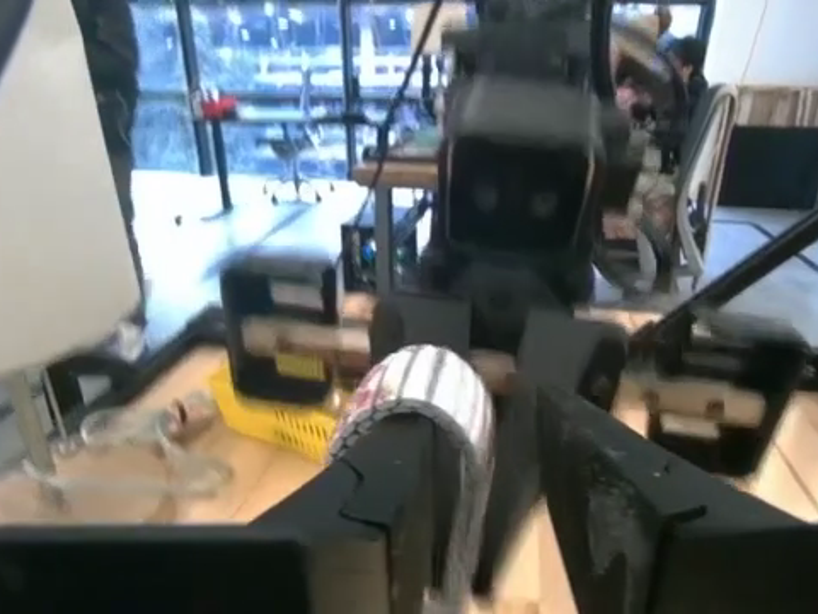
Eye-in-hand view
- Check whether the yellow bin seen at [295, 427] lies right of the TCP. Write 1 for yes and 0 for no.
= 0
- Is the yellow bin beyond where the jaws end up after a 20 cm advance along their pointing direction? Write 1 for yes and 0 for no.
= 1
